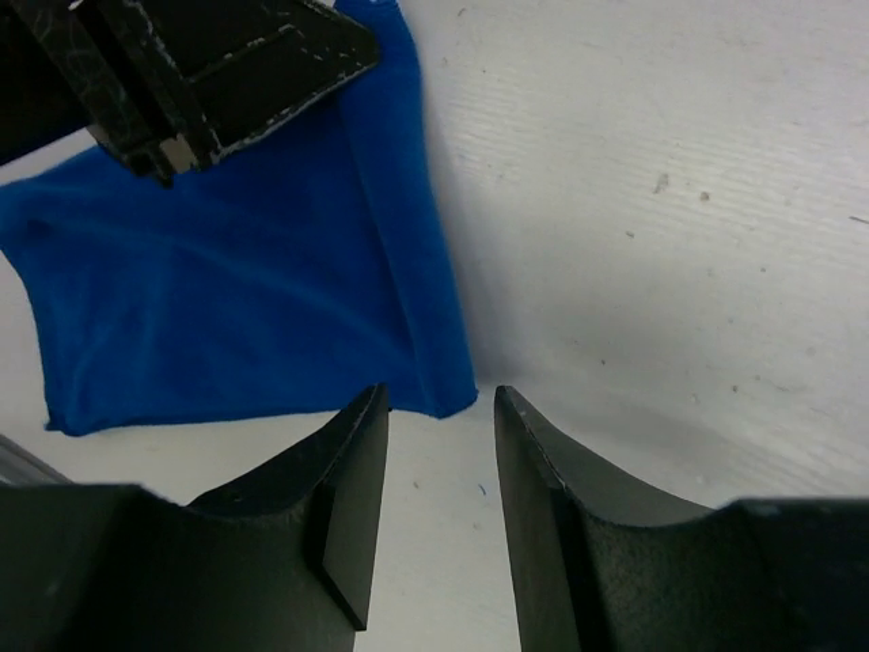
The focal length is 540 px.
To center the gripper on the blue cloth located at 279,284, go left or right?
left
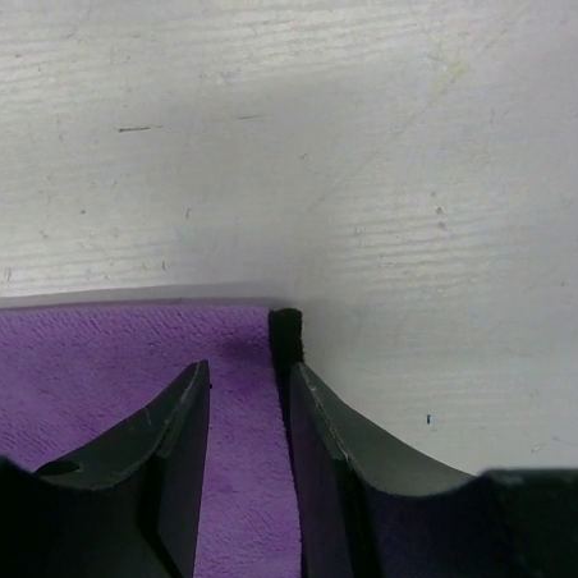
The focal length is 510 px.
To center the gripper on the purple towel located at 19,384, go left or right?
left
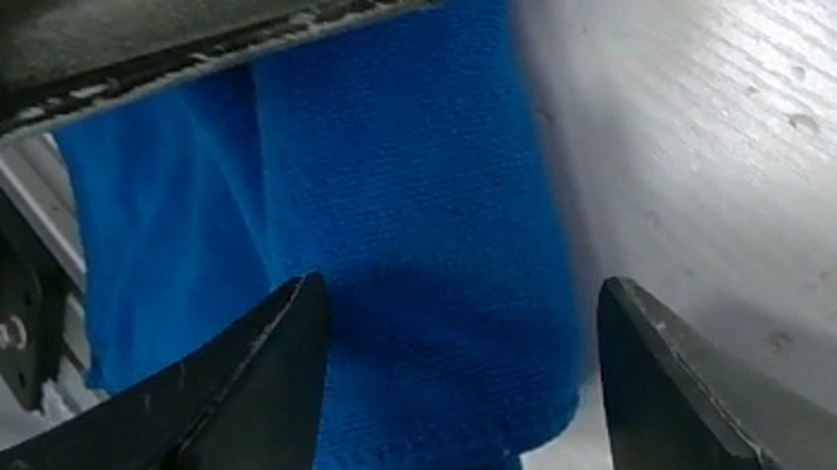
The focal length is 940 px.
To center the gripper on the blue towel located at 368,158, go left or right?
left
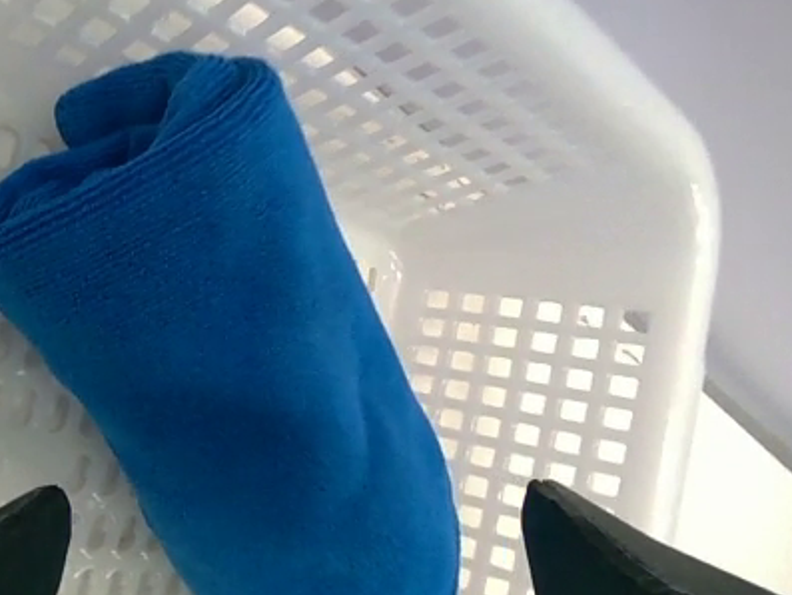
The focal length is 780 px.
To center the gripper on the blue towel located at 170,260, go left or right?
left
